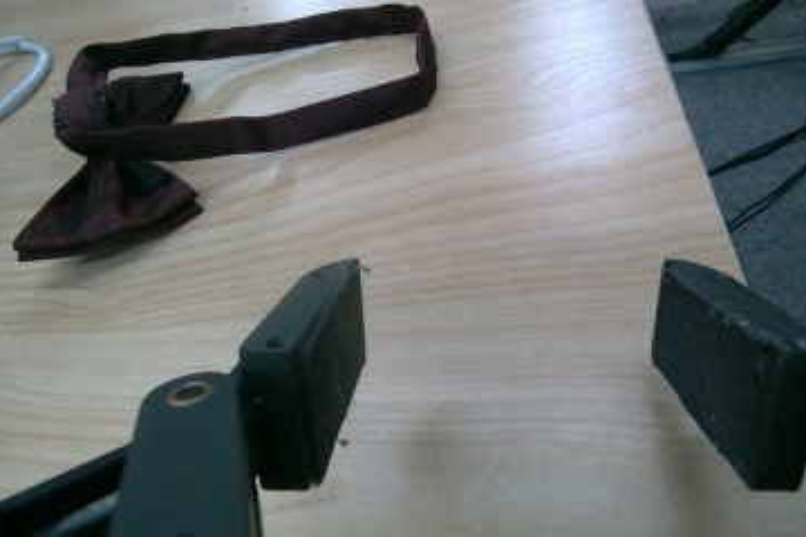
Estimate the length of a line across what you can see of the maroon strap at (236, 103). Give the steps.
True span ≈ 14.5 cm
Edges: (77, 151), (433, 46)
Span in pixels = √((433 − 77)² + (151 − 46)²) = 371 px
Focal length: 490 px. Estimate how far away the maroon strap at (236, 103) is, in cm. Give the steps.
Distance from the camera = focal length × true span ÷ span in pixels = 490 × 14.5 ÷ 371 = 19.2 cm
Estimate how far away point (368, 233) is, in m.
0.16
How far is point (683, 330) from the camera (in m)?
0.09
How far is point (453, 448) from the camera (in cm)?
11.7
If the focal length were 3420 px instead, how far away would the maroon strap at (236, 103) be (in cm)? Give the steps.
Distance from the camera = focal length × true span ÷ span in pixels = 3420 × 14.5 ÷ 371 = 133.7 cm
